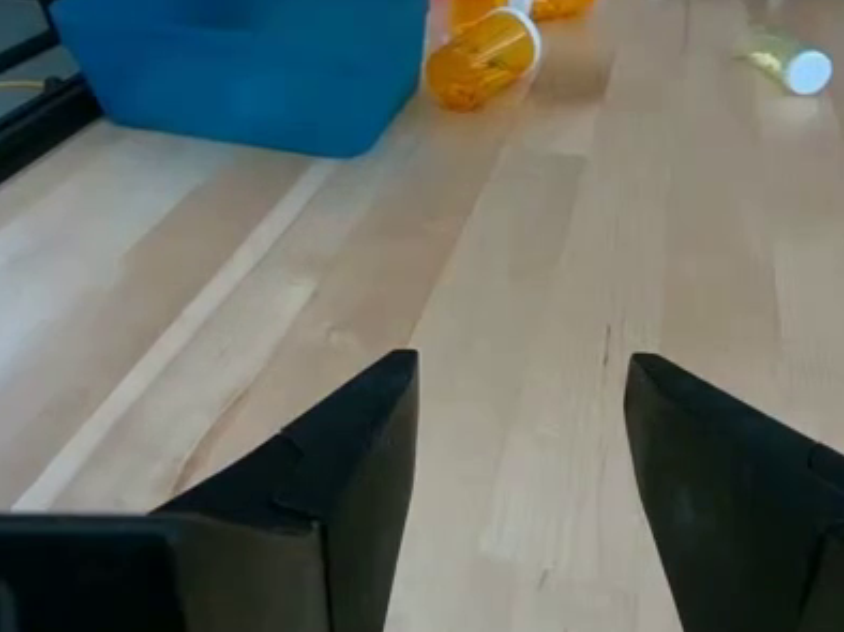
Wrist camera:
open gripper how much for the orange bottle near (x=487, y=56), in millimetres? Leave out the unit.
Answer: 44
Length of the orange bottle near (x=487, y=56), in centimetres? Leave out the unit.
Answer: 7.9
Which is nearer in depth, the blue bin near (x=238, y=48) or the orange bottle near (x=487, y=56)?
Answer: blue bin
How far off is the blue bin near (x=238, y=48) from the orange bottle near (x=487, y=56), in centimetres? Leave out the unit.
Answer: 14.7
